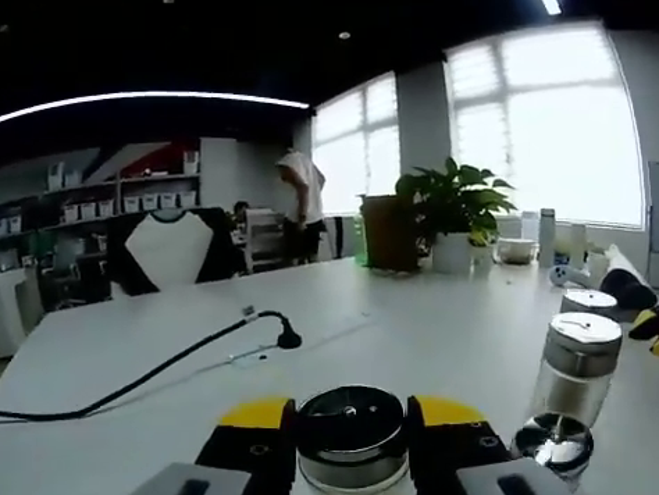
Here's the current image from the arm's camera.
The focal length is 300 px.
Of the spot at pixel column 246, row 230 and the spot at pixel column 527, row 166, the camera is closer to the spot at pixel column 527, row 166.
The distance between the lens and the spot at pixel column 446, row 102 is 246.2 cm.
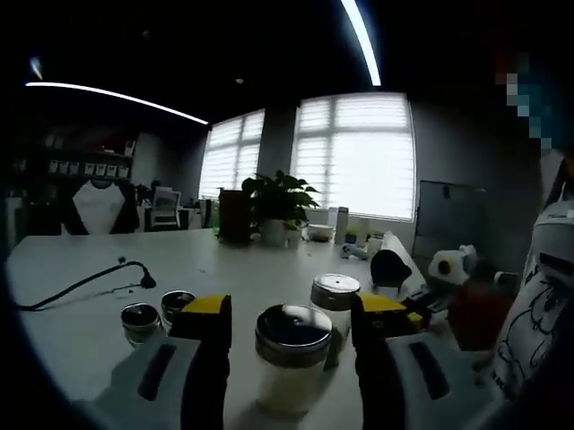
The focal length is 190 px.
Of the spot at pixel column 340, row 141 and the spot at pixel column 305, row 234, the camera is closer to the spot at pixel column 305, row 234.
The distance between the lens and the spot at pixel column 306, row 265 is 65.1 cm.
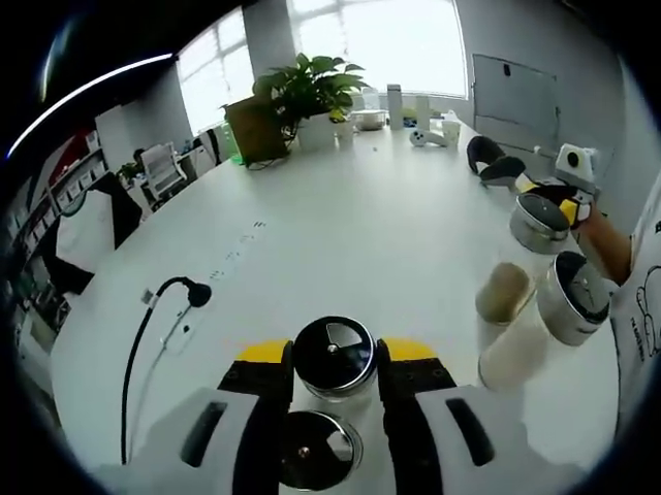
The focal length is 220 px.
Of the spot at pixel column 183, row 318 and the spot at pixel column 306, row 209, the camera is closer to the spot at pixel column 183, row 318.
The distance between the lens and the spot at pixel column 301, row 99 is 59.6 cm.
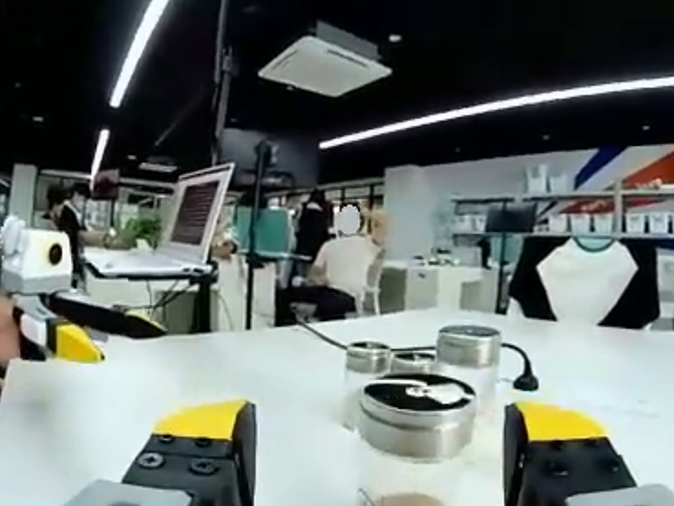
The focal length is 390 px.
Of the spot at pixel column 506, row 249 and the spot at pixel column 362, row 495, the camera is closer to the spot at pixel column 362, row 495.
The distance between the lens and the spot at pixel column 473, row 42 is 299.4 cm.
